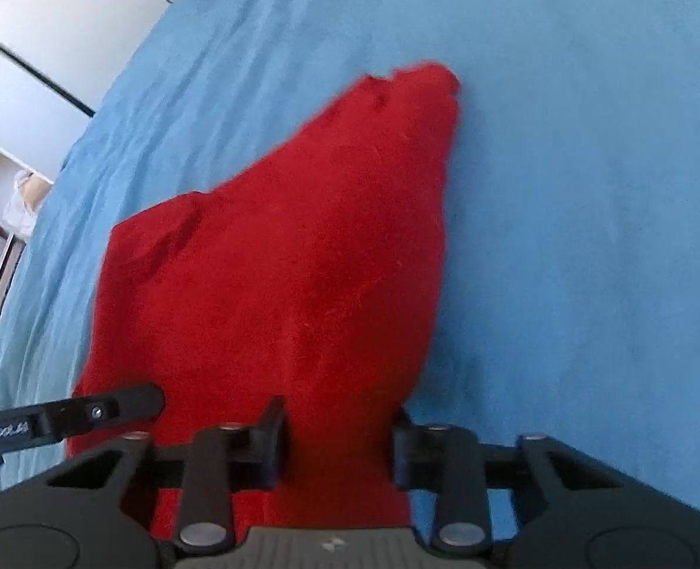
pixel (111, 153) vs pixel (33, 337), which is further away
Use a full sentence. -> In this photo, of pixel (111, 153) and pixel (33, 337), the more distant one is pixel (111, 153).
I'm wondering how far pixel (508, 355) is from pixel (96, 162). Roughly is fine. Use a full sentence. -> The estimated distance from pixel (508, 355) to pixel (96, 162) is 52 cm.
Work out how far pixel (508, 355) is from the camera's viewpoint. Roughly is fine. Use a full sentence. -> The camera sees pixel (508, 355) at a depth of 13 cm.
Which has more distance from the camera: pixel (96, 162) or pixel (466, 273)? Use a full sentence. -> Between pixel (466, 273) and pixel (96, 162), the greater distance from the camera belongs to pixel (96, 162).
